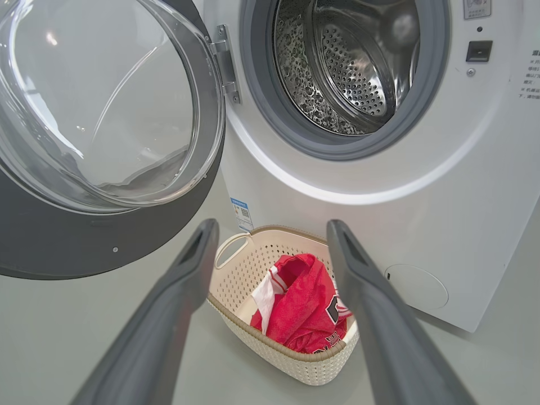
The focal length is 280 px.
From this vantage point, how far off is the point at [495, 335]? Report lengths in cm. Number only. 47.1
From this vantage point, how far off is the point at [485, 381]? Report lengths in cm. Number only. 41.2
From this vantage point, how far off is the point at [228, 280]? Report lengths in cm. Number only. 54.8
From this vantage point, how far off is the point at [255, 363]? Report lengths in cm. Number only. 49.0
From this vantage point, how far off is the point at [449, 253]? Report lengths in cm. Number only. 41.8
